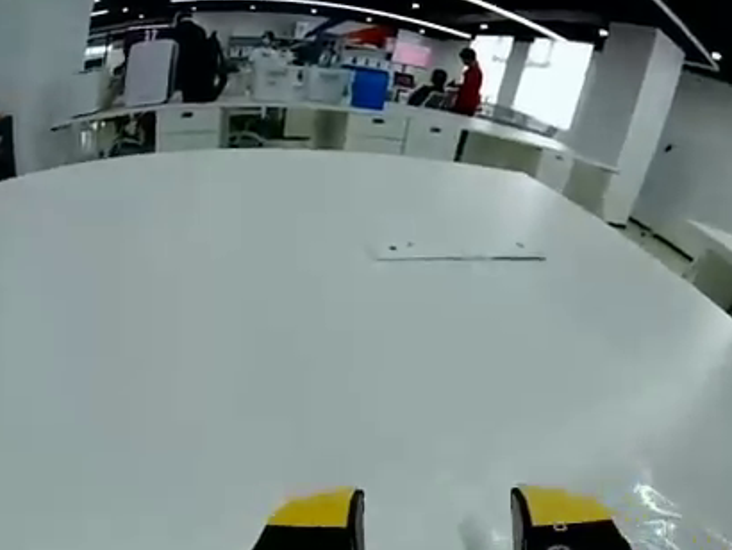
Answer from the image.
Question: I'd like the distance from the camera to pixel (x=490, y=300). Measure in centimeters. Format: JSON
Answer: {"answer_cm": 44.2}

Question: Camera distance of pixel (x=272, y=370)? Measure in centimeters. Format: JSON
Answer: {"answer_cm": 30.1}

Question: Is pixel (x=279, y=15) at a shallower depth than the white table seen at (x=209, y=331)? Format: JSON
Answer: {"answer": false}

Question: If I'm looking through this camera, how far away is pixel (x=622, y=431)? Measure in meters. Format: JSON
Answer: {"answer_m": 0.274}

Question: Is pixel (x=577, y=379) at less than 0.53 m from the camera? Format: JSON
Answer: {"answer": true}

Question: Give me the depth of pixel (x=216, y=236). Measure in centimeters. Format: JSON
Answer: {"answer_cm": 49.2}

